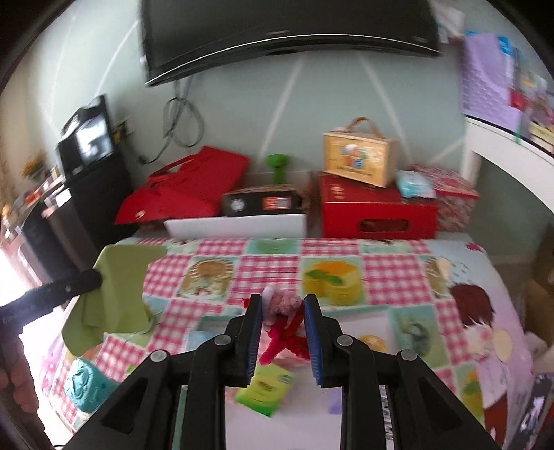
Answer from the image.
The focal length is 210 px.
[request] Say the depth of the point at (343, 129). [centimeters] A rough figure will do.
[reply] 54cm.
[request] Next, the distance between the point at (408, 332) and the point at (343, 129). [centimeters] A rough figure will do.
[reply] 55cm.
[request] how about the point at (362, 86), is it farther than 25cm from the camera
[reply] Yes.
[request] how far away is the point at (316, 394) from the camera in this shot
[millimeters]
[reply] 216mm.
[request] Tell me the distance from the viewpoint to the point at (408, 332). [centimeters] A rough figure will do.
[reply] 26cm.
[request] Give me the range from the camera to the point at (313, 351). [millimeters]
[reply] 80mm.
